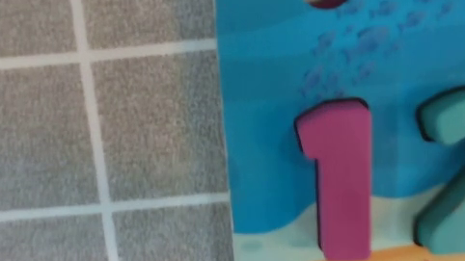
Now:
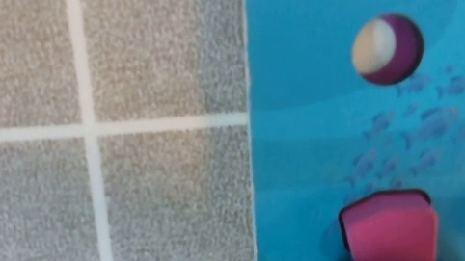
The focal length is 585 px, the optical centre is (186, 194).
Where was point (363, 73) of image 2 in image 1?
[309, 0]
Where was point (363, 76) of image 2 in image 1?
[309, 2]
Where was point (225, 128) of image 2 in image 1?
[197, 53]
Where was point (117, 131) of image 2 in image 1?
[107, 57]
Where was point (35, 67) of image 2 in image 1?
[36, 4]
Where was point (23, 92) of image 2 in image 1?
[27, 25]
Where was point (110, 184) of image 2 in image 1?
[102, 104]
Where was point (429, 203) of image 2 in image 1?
[367, 108]
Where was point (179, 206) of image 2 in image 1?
[162, 122]
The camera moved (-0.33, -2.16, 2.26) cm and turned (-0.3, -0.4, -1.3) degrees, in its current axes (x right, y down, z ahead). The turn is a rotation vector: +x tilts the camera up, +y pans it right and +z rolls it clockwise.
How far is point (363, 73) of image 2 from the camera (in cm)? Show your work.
Match in image 1: (309, 0)
Lens distortion: small
Without the rotation = (309, 0) rotated by (0.3, 0.4, 1.3) degrees = (318, -1)
Parallax in y = -1 - 73 = -74 px
Pixels from centre = -1 - 194 = -195 px
Depth = (focal length * move down - pixels from centre * move ahead) / parallax = (585 * (-2.16) - (-195) * 2.26) / (-74) = (-1263.6 - (-440.7)) / (-74) = -822.9 / (-74) = 11.1 cm
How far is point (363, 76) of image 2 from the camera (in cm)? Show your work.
Match in image 1: (309, 2)
Lens distortion: small
Without the rotation = (309, 2) rotated by (0.3, 0.4, 1.3) degrees = (318, 1)
Parallax in y = 1 - 76 = -75 px
Pixels from centre = 1 - 194 = -193 px
Depth = (focal length * move down - pixels from centre * move ahead) / parallax = (585 * (-2.16) - (-193) * 2.26) / (-75) = (-1263.6 - (-436.18)) / (-75) = -827.42 / (-75) = 11.0 cm
